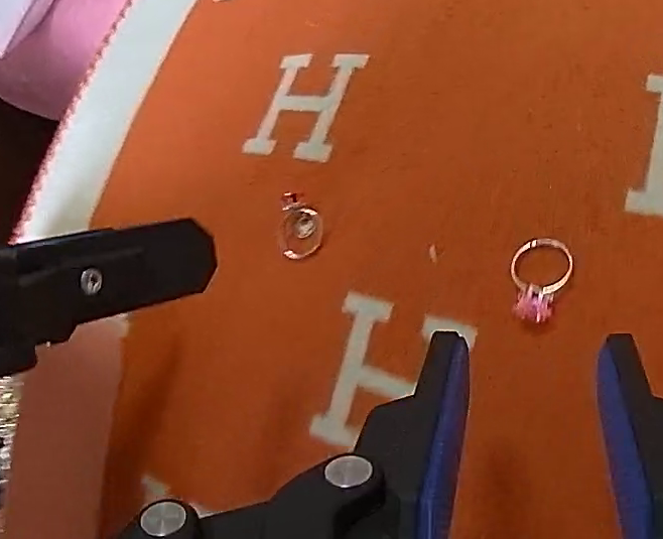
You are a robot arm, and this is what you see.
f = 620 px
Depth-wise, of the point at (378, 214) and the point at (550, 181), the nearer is the point at (550, 181).
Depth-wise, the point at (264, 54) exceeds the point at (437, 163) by 2 in.
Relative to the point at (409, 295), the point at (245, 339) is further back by 1 in.
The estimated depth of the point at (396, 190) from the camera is 7 in.
